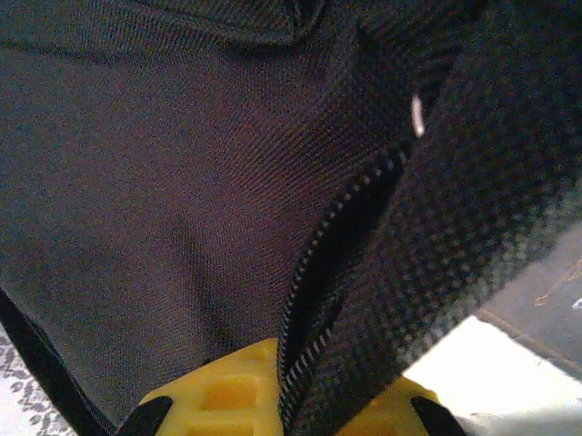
the spot at pixel (443, 393) vs the spot at pixel (564, 316) farther: The spot at pixel (443, 393)
the spot at pixel (550, 421) distance from lens: 159 millimeters
distance from camera to the spot at pixel (31, 402): 545 millimeters
